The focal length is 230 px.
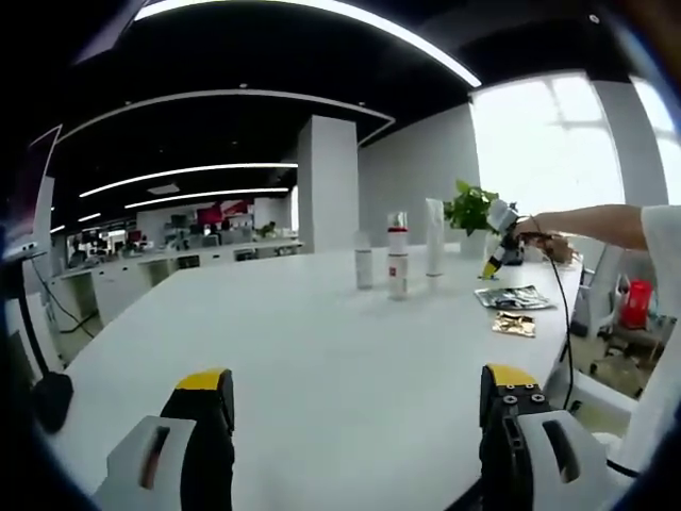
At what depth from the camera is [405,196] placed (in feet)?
10.454

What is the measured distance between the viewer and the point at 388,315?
33.4 centimetres

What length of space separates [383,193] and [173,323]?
3.725 m

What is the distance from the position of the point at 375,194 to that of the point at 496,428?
4.061 m

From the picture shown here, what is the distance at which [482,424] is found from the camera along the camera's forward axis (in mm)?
64

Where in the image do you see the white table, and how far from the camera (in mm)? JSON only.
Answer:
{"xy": [319, 351], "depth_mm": 238}

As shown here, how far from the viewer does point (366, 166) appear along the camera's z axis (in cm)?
397.7

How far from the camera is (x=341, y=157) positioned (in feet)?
9.352

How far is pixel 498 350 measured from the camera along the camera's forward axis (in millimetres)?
203

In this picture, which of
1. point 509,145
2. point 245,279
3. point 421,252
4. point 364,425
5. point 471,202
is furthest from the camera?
point 509,145

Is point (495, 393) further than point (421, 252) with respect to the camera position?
No

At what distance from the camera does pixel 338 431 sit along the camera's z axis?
0.412ft

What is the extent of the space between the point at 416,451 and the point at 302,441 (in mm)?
75

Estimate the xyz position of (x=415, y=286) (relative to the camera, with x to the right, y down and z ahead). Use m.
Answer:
(0.142, 0.041, 0.490)

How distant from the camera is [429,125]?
251.6cm

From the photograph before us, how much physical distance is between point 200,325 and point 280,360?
0.179 metres

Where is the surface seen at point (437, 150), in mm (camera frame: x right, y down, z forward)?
(1123, -1540, 2501)

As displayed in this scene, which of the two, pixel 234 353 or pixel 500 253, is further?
pixel 500 253
